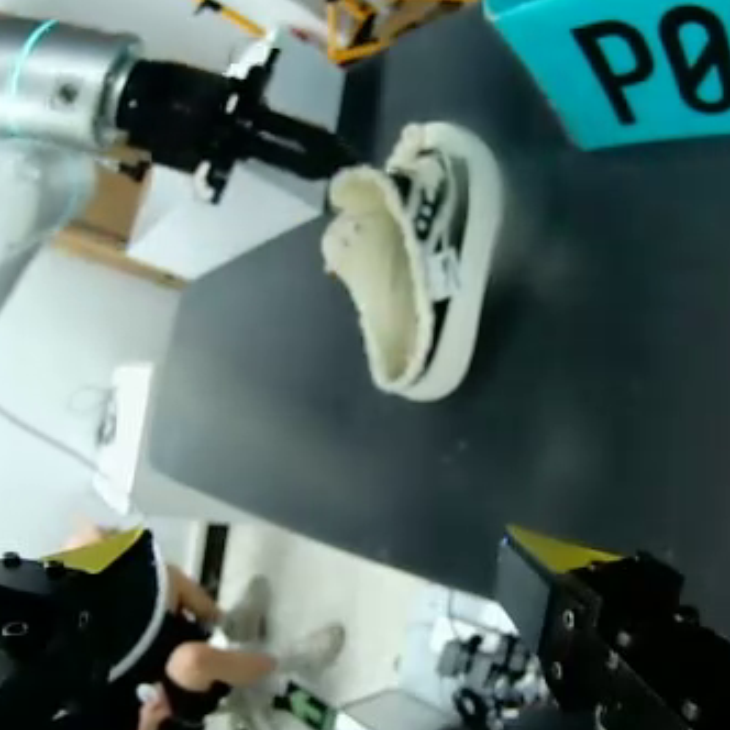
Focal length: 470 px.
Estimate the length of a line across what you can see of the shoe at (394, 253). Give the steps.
Actual size ~ 14.0 cm
Edges: (323, 238), (486, 273)
Apparent size = sqrt((486 - 323)**2 + (273 - 238)**2) = 167 px
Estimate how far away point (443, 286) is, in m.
0.343
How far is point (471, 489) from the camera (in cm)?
33.6
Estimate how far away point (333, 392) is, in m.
0.480
